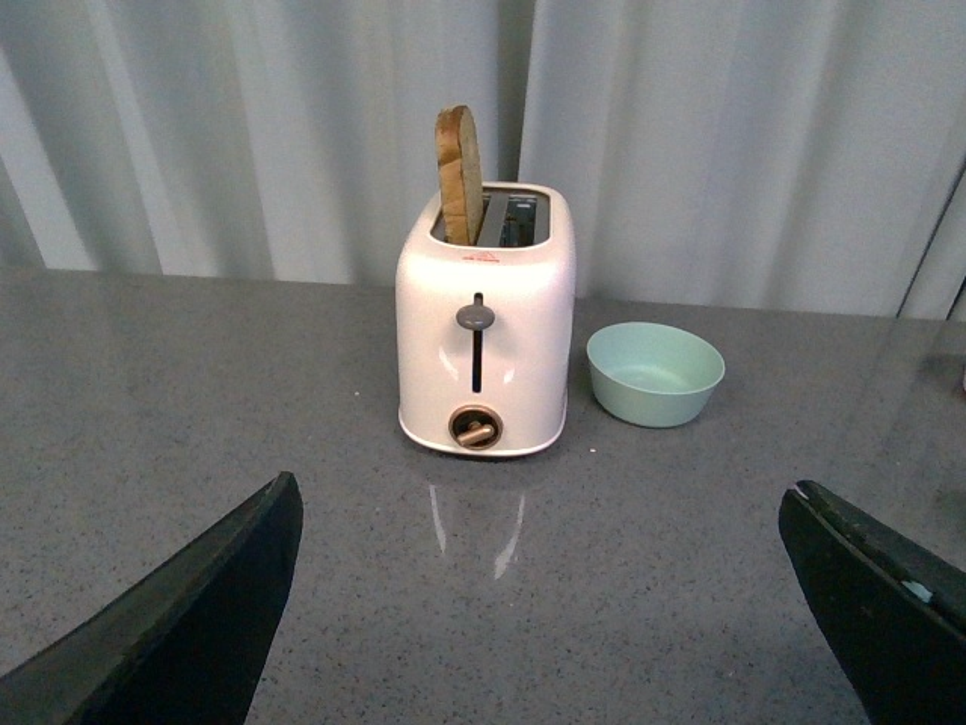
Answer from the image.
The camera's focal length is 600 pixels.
> How far is the toaster at <483, 348> in front of your fingers, counting only the direction they point?
~0.280 m
> The bread slice at <461, 172> sits on which side of the fingers, left or right?
Left
> What is the lateral distance, with direction, from the gripper tips to the toaster at <483, 348>?
Left: 0.007 m
> How far forward is the bread slice at <461, 172>, measured from the fingertips along where the gripper points?
~0.366 m
